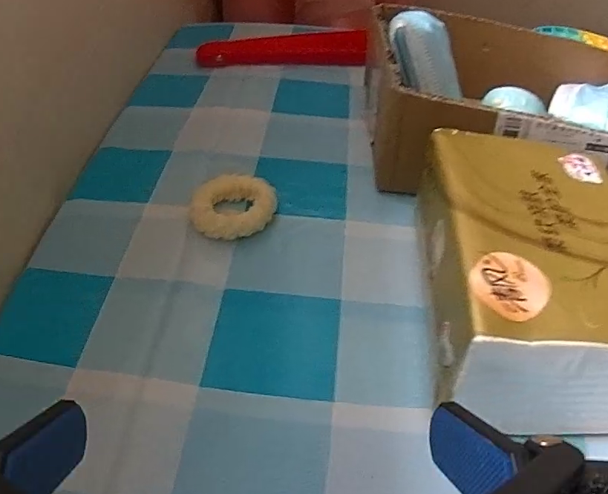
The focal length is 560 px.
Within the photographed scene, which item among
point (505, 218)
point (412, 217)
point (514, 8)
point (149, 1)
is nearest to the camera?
point (505, 218)

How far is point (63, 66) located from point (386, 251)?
211mm

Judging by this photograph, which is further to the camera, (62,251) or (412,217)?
(412,217)

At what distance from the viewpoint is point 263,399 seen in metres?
0.216

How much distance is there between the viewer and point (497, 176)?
0.766 feet

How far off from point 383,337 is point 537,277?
80mm

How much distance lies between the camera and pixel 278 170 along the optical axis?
1.095ft

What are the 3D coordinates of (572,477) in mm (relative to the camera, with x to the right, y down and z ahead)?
(47, 39, 81)

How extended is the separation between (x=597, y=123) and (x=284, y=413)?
0.272 metres

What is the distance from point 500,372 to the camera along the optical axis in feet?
0.582

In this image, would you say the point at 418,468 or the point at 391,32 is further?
the point at 391,32

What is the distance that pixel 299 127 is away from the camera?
37.2cm

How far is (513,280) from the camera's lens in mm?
187

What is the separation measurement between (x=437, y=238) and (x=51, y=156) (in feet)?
0.696

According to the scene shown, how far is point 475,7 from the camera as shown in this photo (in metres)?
1.102

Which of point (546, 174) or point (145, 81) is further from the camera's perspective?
point (145, 81)

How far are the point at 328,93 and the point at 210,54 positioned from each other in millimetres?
108

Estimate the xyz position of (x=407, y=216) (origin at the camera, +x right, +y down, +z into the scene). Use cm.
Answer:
(5.8, -1.7, 30.8)

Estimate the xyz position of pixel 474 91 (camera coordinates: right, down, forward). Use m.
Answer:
(0.132, -0.120, 0.402)

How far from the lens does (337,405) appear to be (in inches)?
8.51

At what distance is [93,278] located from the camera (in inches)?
10.31

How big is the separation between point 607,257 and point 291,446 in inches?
5.75

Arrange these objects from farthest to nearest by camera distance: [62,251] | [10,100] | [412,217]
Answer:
[412,217], [62,251], [10,100]
